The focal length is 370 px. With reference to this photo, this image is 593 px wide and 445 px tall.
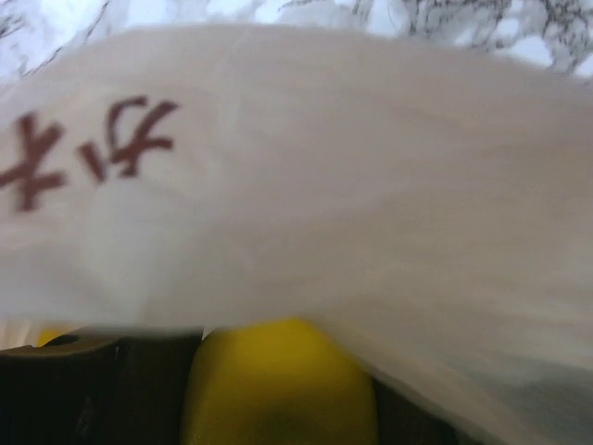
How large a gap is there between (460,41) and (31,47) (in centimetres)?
19.1

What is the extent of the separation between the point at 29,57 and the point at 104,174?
60 millimetres

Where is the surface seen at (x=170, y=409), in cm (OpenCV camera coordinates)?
(-3.6, 5.1, 10.0)

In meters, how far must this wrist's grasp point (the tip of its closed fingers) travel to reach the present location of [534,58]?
0.156

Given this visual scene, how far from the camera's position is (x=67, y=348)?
0.067 metres

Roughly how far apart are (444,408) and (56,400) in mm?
64

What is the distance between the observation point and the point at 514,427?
0.049 m

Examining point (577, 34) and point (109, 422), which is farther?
point (577, 34)

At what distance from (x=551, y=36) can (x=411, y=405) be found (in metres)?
0.184

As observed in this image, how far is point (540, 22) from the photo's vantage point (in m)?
0.170

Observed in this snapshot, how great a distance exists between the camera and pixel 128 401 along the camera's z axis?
0.251ft

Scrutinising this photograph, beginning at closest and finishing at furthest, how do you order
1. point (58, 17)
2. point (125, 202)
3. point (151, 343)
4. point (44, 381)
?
point (44, 381), point (151, 343), point (58, 17), point (125, 202)

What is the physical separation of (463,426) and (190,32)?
0.178 m

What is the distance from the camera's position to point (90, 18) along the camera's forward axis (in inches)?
6.13

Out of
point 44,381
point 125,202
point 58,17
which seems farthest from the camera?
point 125,202

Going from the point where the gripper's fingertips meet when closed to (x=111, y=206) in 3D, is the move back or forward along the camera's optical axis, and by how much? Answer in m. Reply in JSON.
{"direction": "forward", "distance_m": 0.041}

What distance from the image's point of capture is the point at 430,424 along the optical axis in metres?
0.071

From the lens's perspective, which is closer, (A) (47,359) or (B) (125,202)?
(A) (47,359)

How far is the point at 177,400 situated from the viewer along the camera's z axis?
0.335ft

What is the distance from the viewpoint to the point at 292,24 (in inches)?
6.39

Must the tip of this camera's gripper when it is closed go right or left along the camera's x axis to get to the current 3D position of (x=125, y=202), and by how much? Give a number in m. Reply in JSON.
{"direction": "left", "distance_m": 0.085}

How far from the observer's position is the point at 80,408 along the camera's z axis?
0.061 metres

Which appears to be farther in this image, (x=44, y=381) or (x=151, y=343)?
(x=151, y=343)

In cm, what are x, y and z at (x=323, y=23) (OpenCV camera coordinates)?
(1.1, -9.0, 16.3)

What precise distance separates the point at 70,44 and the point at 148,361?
0.145 m

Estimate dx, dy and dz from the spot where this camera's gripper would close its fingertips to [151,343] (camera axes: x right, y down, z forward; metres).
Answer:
(-0.031, 0.010, -0.059)

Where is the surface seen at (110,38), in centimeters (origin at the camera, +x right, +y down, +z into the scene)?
(-8.3, -8.2, 15.8)
